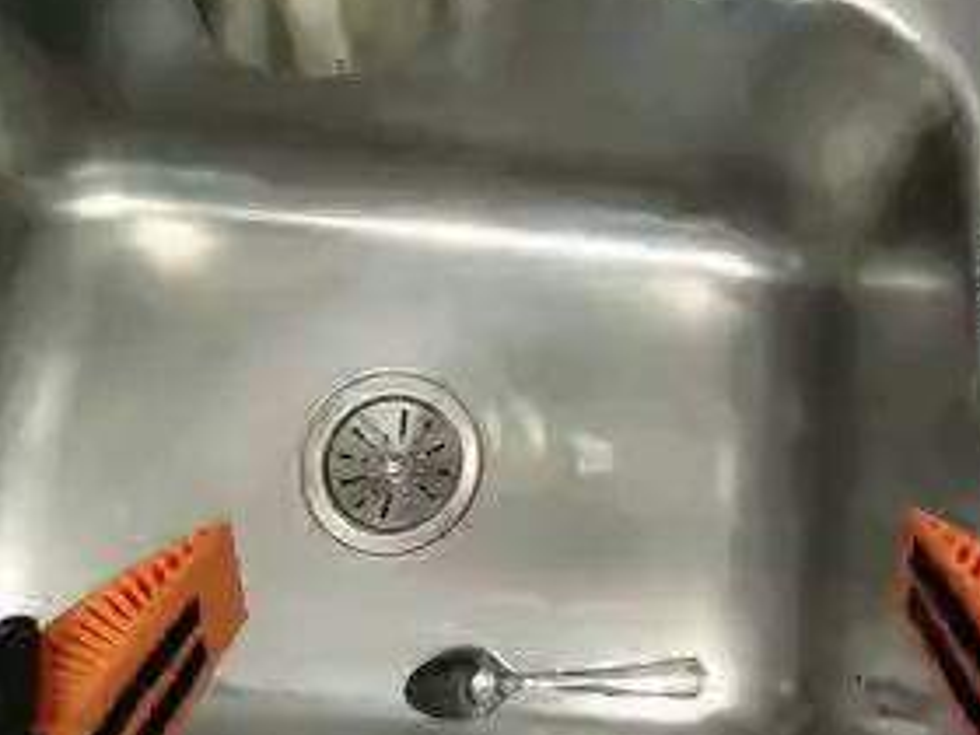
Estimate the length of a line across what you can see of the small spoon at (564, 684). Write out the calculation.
Real size ≈ 16.9 cm
Edge pixels: (407, 684), (701, 684)
Apparent size = 701 - 407 = 294 px
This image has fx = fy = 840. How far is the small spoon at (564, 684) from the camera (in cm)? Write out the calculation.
Depth = focal length × real size / apparent size = 840 × 16.9 / 294 = 48.3 cm
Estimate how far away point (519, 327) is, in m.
0.539
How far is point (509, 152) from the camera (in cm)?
50.2
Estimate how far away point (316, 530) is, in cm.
50.6
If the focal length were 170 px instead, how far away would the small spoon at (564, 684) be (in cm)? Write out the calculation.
Depth = focal length × real size / apparent size = 170 × 16.9 / 294 = 9.8 cm
